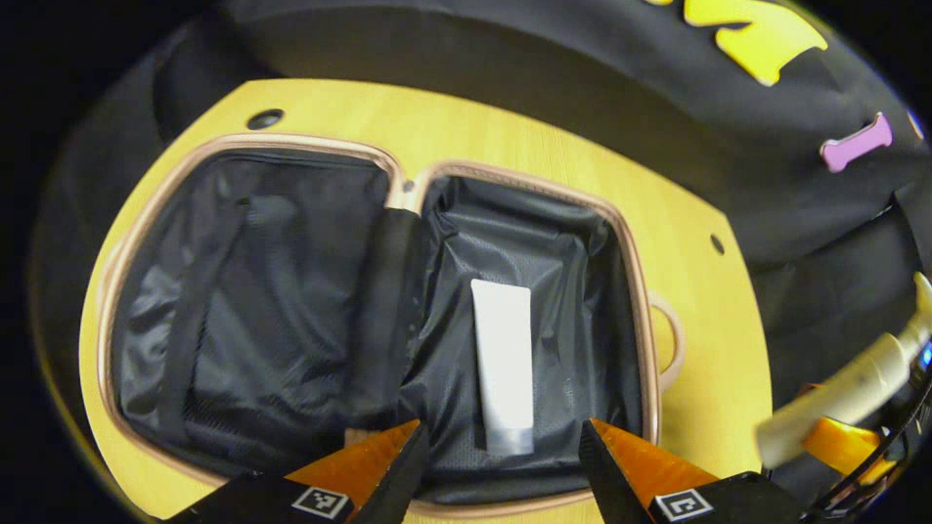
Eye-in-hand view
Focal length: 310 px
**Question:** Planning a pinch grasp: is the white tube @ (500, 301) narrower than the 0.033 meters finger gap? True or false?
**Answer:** False

